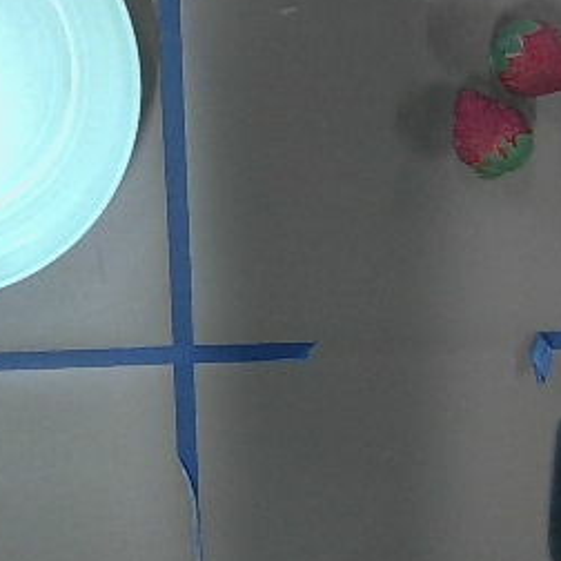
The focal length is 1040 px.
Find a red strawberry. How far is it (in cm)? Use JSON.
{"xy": [493, 141], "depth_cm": 43.2}
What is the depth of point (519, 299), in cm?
48.8
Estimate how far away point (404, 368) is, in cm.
50.1
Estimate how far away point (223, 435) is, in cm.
51.5
